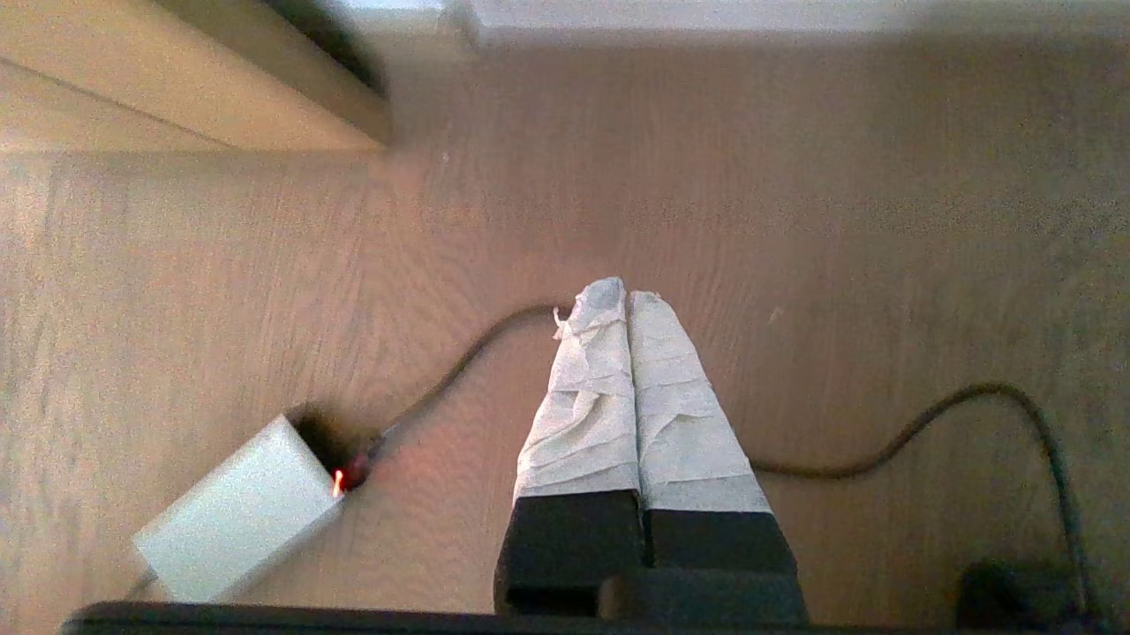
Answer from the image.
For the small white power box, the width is 11 centimetres.
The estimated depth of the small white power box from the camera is 57 centimetres.
